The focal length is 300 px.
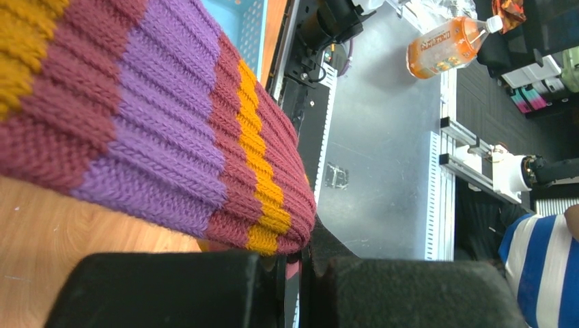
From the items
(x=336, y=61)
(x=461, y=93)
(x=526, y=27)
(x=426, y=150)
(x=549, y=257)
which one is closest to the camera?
(x=336, y=61)

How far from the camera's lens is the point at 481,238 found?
92.2 cm

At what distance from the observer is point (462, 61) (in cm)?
67.5

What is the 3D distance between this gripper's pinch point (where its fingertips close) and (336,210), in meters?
0.413

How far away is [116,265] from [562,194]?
13.981 feet

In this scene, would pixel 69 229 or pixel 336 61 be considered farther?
pixel 336 61

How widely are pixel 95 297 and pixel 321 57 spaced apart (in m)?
0.603

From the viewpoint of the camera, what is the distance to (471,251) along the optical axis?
2.988 feet

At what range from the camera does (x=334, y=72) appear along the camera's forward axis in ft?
1.984

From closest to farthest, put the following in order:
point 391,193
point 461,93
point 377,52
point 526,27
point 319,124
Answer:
point 319,124 < point 391,193 < point 377,52 < point 526,27 < point 461,93

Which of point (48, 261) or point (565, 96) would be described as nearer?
point (48, 261)

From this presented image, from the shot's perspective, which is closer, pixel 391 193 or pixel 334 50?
pixel 334 50

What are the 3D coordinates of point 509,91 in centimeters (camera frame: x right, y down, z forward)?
(259.9, -90.9, 352.2)

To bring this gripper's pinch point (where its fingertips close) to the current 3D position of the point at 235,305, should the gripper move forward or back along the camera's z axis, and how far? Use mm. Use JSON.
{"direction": "back", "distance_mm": 116}

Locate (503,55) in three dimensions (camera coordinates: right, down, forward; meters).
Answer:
(1.447, -0.772, 2.017)

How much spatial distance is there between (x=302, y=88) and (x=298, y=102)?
3.0 cm

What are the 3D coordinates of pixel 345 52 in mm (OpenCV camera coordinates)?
(107, -243, 626)

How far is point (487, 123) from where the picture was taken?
9.781ft

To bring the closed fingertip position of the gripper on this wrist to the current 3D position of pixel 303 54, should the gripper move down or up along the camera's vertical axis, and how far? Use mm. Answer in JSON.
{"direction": "up", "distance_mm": 229}

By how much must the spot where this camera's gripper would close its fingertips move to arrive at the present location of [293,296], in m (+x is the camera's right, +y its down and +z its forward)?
(-0.002, 0.188, 0.322)

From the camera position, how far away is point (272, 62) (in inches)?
21.02

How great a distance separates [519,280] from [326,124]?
0.778 meters

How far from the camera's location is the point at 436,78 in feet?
2.761

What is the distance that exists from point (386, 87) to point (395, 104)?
0.047m

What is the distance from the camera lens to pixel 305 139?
1.745 feet

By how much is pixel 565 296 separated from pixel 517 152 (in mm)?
3194

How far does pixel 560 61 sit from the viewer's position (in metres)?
3.134
